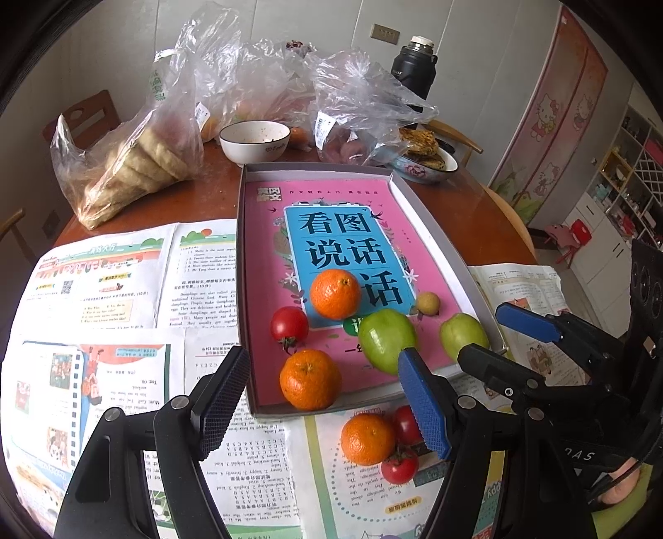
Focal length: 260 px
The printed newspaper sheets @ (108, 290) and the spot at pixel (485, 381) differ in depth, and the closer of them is the spot at pixel (485, 381).
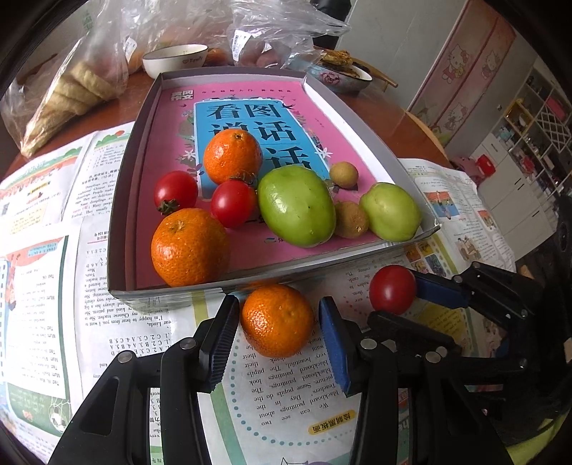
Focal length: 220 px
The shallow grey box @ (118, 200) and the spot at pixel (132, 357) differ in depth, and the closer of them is the spot at pixel (132, 357).
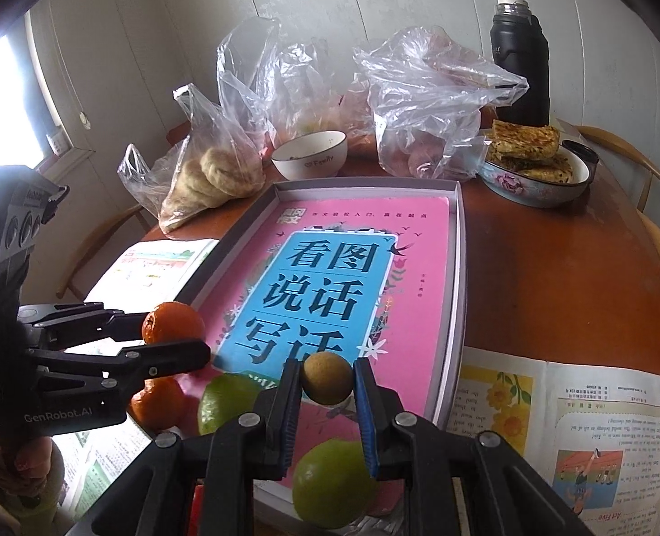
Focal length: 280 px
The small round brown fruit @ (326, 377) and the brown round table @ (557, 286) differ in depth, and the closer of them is the small round brown fruit.
